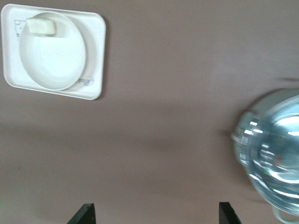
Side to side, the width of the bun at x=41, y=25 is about 3.8 cm.
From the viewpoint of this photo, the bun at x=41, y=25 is 52.3 cm away.
